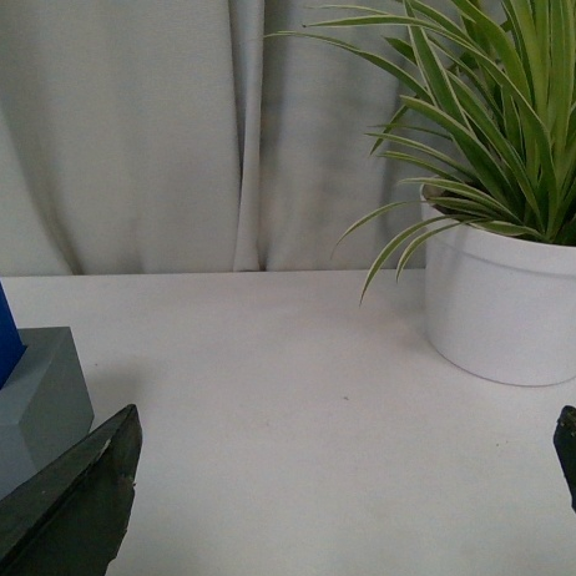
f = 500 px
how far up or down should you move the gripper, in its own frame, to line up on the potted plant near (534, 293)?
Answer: 3.8 in down
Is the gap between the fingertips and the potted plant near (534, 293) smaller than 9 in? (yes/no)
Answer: no
